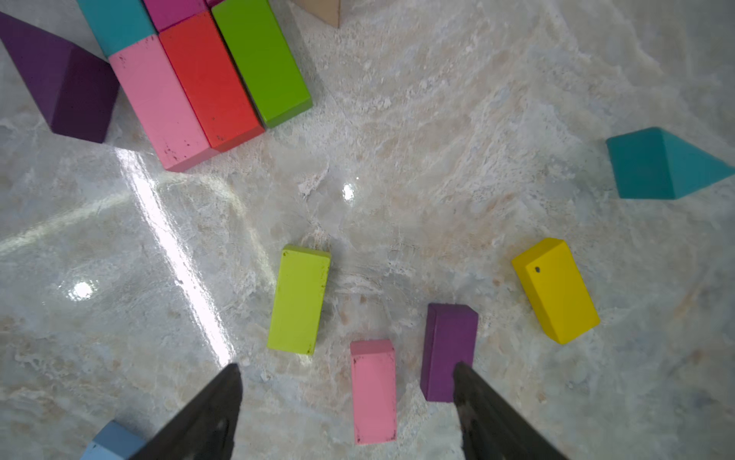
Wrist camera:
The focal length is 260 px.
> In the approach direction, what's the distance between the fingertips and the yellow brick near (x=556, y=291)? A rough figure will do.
74 millimeters.
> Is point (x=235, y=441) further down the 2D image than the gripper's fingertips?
Yes.
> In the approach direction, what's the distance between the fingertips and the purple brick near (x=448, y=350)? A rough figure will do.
57 millimeters.
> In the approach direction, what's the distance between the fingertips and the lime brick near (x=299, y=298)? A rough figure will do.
61 millimeters.
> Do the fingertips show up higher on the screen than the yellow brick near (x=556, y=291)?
No.
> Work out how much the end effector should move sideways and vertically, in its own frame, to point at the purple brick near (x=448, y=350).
Right by 63 millimeters, then down by 55 millimeters.
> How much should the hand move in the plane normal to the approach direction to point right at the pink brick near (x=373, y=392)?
Right by 14 millimeters, then down by 77 millimeters.
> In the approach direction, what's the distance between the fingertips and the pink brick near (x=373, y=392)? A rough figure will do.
44 millimeters.
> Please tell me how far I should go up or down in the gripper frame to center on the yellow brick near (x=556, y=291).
Down by 22 millimeters.
